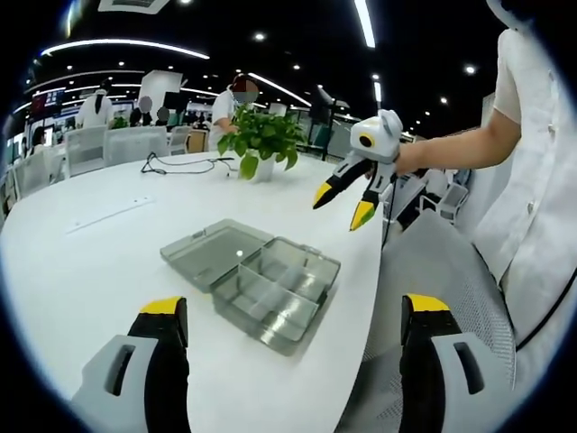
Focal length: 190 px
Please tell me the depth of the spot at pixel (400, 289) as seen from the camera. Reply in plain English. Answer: It's roughly 264 mm from the lens.
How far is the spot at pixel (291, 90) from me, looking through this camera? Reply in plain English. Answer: Somewhere near 4700 mm.
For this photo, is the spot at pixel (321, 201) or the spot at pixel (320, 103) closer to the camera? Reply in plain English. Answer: Closer: the spot at pixel (321, 201)
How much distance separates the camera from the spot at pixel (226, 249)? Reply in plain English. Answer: That's 290 mm.
